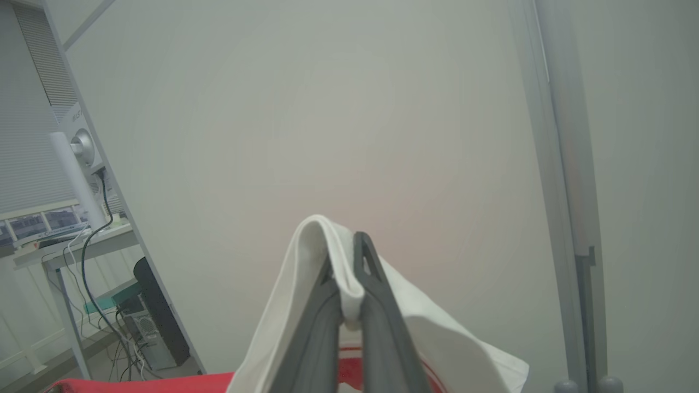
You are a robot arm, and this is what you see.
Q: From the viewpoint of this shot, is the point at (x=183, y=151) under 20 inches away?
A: no
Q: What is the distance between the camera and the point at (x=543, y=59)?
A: about 38.1 centimeters
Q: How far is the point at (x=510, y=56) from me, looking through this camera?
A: about 39.0 centimeters
